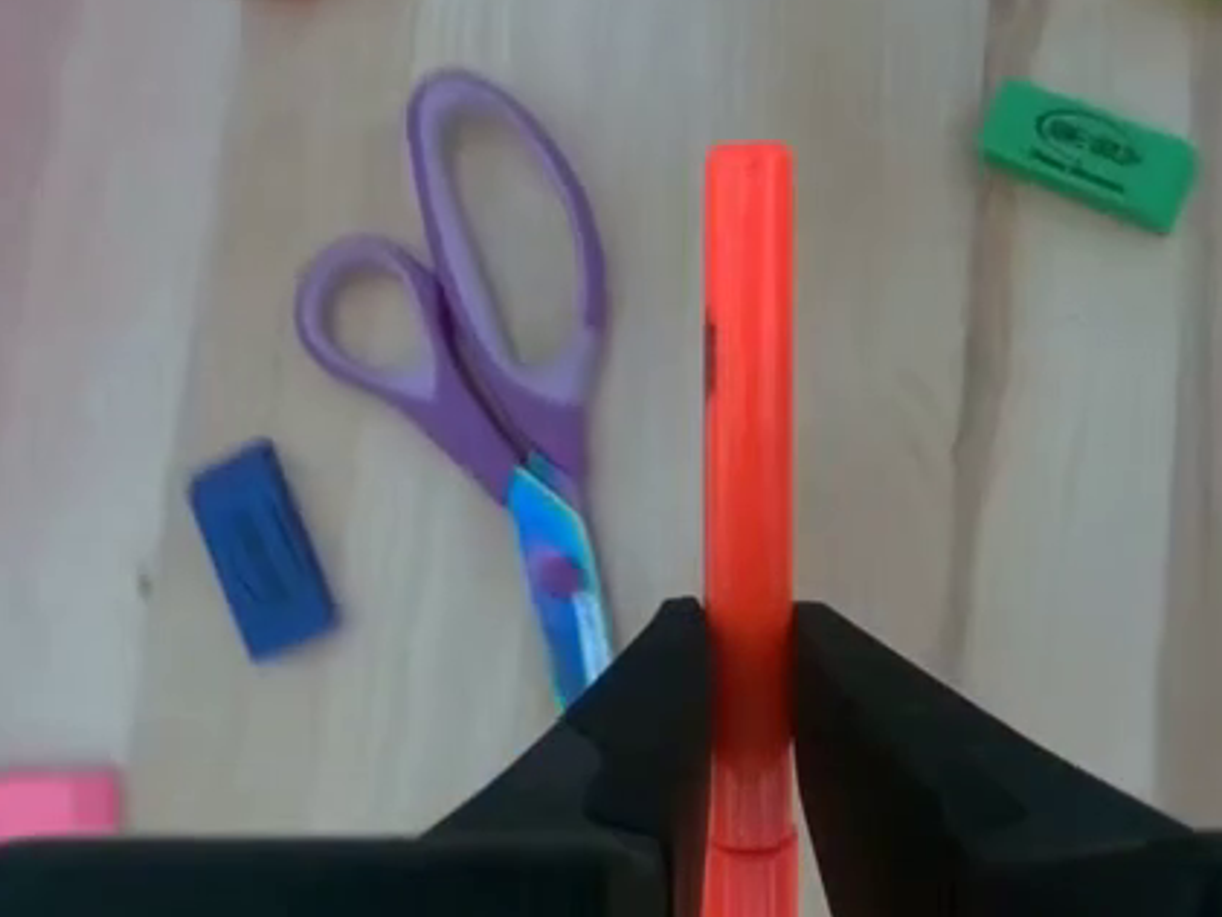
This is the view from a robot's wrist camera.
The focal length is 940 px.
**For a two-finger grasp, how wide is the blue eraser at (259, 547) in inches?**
0.9 in.

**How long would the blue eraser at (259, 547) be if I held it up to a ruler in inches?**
1.9 in.

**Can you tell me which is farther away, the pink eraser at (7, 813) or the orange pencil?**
The pink eraser.

